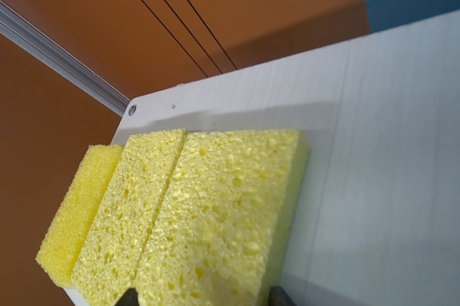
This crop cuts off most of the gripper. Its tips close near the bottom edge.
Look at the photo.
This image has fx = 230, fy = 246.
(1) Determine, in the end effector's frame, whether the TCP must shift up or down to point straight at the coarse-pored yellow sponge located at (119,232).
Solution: Down
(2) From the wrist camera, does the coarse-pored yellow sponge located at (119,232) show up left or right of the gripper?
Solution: Left
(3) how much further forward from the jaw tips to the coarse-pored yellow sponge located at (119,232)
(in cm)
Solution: 6.4 cm
